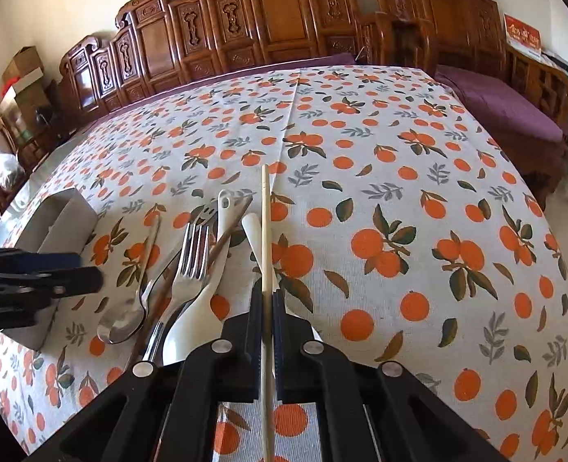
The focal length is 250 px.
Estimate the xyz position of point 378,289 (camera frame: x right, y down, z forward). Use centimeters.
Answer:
(6.4, 3.9, 15.9)

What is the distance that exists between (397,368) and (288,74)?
583 mm

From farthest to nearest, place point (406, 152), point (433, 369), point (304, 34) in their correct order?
1. point (304, 34)
2. point (406, 152)
3. point (433, 369)

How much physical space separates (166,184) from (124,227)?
0.074 meters

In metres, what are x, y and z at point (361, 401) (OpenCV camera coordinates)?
(0.022, 0.045, 0.054)

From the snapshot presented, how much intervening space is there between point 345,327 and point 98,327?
7.67 inches

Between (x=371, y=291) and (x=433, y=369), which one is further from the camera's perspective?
(x=371, y=291)

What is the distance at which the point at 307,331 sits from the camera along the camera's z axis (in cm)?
9.3

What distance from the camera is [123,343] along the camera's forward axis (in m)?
0.157

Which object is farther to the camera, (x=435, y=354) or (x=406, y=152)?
(x=406, y=152)

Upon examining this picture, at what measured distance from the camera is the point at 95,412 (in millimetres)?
39

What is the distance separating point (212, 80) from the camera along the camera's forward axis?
0.985 m

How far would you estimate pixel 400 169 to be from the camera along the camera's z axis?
22.9 centimetres

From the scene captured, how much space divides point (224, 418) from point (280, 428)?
3.4 cm

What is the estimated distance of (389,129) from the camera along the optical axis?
0.918 feet

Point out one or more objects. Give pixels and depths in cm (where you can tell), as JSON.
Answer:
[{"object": "pale chopstick", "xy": [265, 246]}, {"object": "dark chopstick", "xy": [222, 242], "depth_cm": 20.0}]

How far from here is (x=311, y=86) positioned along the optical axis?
0.413 metres

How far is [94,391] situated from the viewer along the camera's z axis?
0.422 ft
